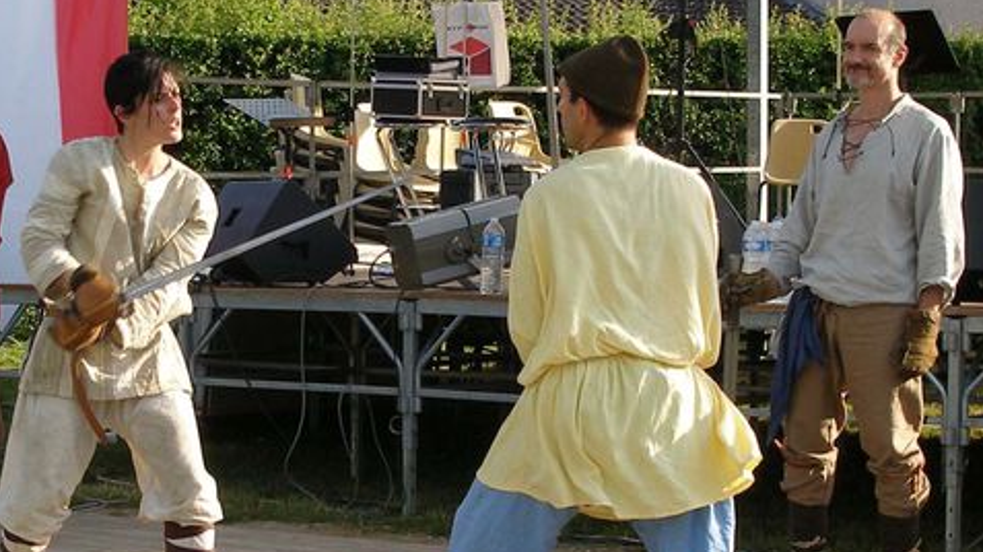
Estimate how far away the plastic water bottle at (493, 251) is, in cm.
968.0
